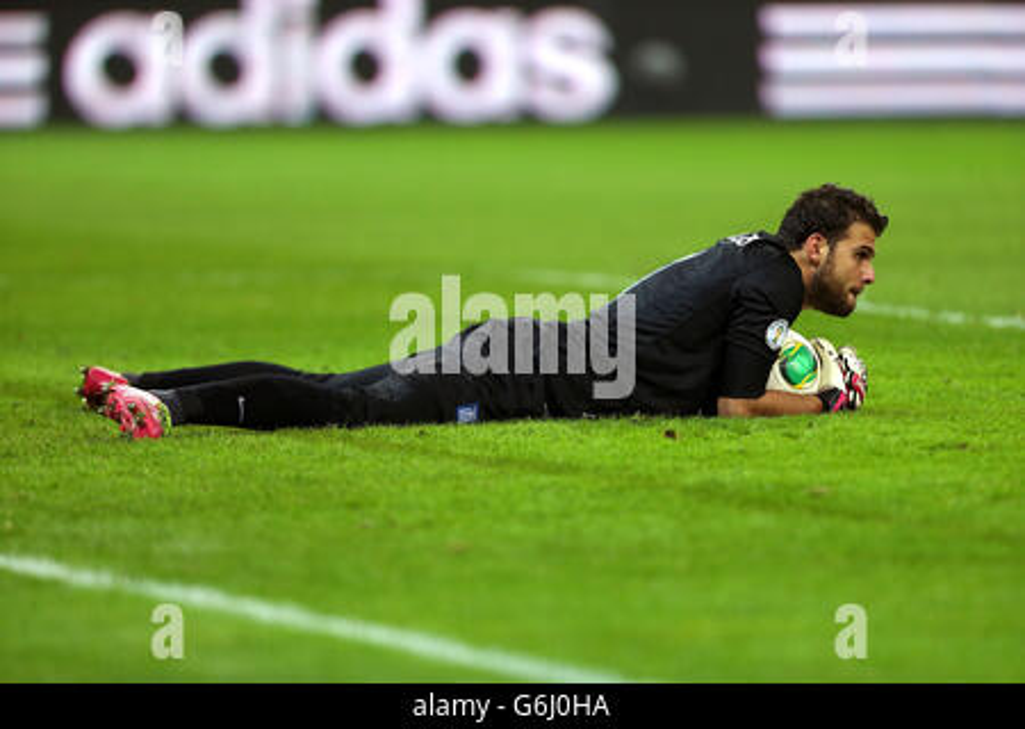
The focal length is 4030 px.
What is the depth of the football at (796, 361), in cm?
1628.1
